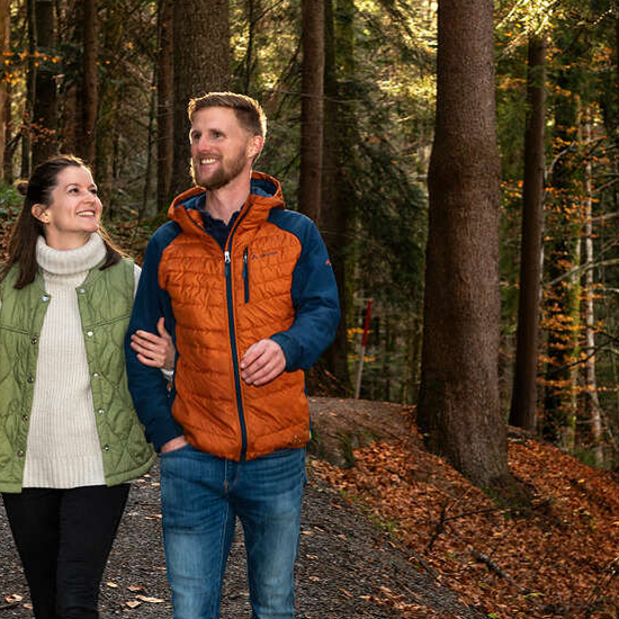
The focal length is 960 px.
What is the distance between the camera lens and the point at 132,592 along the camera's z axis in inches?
238

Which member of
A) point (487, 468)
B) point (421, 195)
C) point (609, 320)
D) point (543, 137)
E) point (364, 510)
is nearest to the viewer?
point (364, 510)

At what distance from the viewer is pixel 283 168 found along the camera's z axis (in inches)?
778

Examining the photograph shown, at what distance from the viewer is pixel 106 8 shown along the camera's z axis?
2095 cm

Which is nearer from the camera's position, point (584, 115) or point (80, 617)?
point (80, 617)

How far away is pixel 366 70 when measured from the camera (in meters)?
20.9

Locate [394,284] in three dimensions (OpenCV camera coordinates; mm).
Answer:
(1870, -559, 21168)

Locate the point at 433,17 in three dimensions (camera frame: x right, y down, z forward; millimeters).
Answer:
(2391, -5625, 18497)

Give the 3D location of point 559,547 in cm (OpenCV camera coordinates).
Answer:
(277, 263, 1071)

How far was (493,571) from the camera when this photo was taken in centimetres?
891

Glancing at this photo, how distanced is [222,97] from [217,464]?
4.65ft

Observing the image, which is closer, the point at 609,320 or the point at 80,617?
the point at 80,617

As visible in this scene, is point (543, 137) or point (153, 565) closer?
point (153, 565)

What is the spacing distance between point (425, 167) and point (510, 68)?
1102 centimetres

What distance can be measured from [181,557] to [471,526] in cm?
705

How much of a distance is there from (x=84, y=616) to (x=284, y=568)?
0.77 m

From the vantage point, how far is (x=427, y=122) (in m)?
19.7

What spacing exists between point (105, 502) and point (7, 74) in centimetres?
1866

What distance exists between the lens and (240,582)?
633 cm

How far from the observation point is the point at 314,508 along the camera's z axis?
8304 millimetres

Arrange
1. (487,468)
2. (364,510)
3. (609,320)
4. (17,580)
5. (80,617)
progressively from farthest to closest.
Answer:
(609,320) > (487,468) > (364,510) > (17,580) > (80,617)

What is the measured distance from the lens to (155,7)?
833 inches

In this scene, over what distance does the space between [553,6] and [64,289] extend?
9354 millimetres
